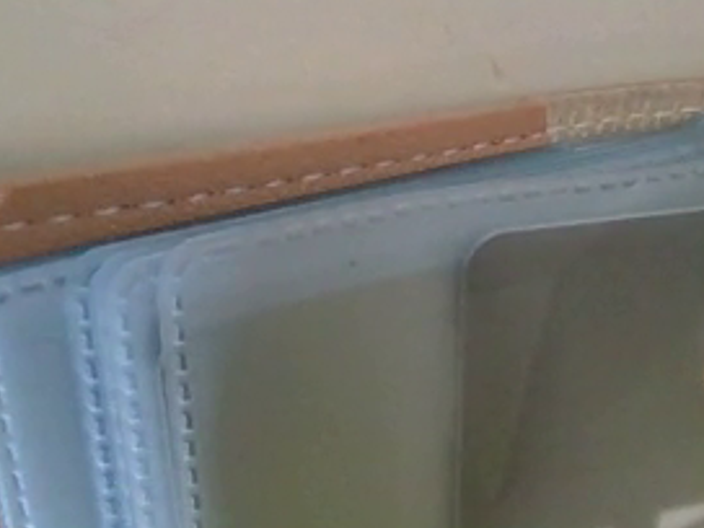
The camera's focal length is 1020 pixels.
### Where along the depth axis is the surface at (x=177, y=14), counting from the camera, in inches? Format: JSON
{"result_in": 3}

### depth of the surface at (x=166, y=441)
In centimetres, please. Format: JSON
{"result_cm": 7}

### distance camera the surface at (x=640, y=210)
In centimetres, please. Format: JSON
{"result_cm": 8}

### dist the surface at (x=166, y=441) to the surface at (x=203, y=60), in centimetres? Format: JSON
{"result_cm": 3}

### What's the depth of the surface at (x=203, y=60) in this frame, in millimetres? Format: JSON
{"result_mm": 72}

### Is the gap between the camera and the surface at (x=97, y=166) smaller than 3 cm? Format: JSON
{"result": false}

